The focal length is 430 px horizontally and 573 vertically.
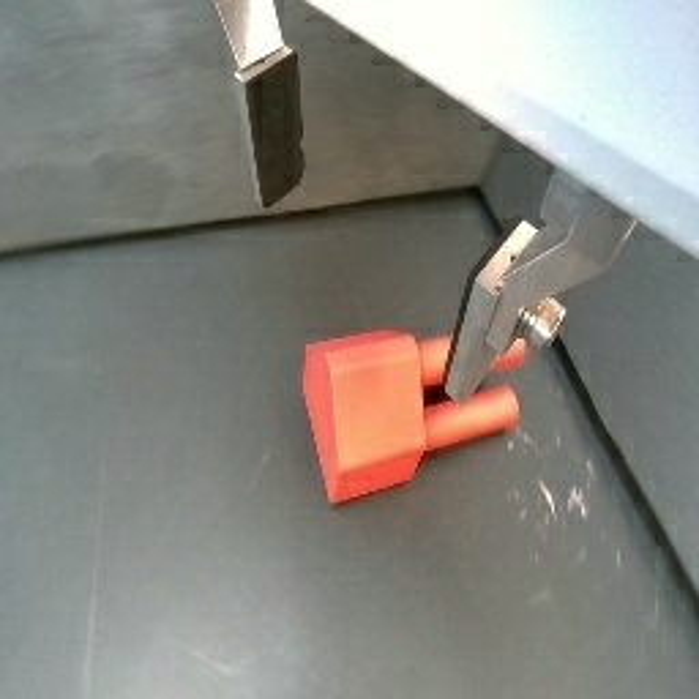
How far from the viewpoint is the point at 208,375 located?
230mm

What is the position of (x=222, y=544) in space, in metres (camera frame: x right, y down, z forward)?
(-0.053, 0.065, 0.188)

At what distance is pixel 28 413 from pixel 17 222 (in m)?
0.101

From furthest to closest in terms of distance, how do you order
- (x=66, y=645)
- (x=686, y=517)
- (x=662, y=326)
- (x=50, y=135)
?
1. (x=50, y=135)
2. (x=662, y=326)
3. (x=686, y=517)
4. (x=66, y=645)

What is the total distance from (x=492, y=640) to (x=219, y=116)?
0.263 metres

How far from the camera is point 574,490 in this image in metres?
0.211

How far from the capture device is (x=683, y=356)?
0.669 ft

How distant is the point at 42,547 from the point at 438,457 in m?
0.183

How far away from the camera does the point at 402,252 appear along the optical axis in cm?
28.5

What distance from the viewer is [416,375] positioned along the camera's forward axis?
0.183 meters

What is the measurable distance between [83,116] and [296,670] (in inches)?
10.17

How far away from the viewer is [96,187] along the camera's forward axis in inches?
10.30

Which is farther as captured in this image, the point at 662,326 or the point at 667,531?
the point at 662,326

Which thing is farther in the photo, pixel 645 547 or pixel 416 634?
pixel 645 547

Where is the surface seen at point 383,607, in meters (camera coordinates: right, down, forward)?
(0.018, 0.082, 0.180)

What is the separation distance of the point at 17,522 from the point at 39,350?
75 mm

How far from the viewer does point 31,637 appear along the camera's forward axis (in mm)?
167

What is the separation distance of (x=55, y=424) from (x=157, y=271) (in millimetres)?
88

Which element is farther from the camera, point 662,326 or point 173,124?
point 173,124

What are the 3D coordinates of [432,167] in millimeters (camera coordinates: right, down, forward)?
(65, -97, 302)

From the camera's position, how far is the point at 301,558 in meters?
0.187

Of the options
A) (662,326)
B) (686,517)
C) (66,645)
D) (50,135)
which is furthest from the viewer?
(50,135)

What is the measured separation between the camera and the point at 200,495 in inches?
7.80
